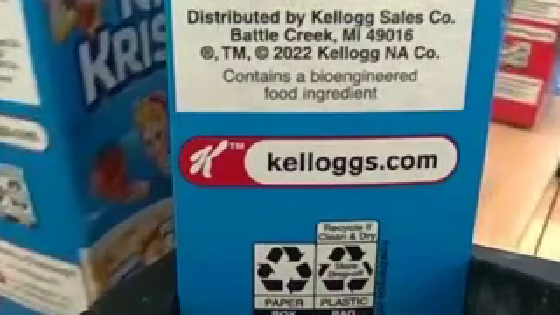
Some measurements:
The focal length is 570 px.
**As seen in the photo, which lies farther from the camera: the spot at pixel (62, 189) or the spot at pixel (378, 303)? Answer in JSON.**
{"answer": "spot at pixel (62, 189)"}

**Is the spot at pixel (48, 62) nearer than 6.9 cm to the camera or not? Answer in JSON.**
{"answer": false}

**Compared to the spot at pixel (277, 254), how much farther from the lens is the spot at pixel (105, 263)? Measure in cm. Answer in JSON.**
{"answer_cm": 4.5}

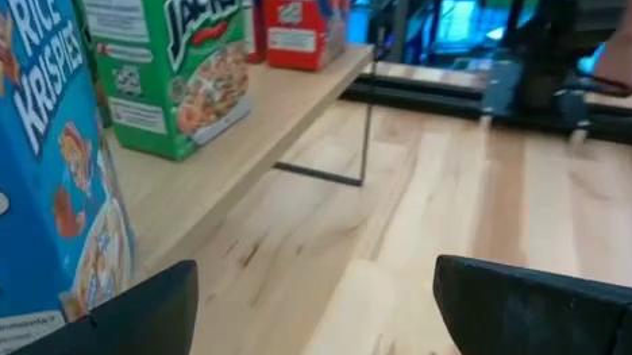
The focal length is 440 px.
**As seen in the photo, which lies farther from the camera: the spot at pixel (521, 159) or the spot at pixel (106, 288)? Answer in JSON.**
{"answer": "spot at pixel (521, 159)"}

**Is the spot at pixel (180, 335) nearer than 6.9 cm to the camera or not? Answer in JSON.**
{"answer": false}

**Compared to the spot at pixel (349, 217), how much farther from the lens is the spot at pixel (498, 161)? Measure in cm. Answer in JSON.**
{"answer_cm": 9.7}

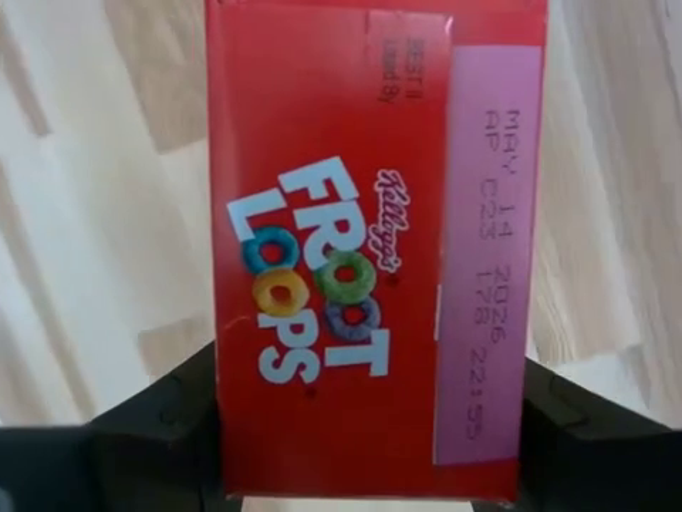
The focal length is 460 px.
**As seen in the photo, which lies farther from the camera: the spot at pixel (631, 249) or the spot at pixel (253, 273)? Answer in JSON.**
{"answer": "spot at pixel (631, 249)"}

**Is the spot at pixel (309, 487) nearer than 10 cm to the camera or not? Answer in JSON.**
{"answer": true}

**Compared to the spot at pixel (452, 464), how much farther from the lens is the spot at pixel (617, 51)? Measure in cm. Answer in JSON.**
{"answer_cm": 12.6}

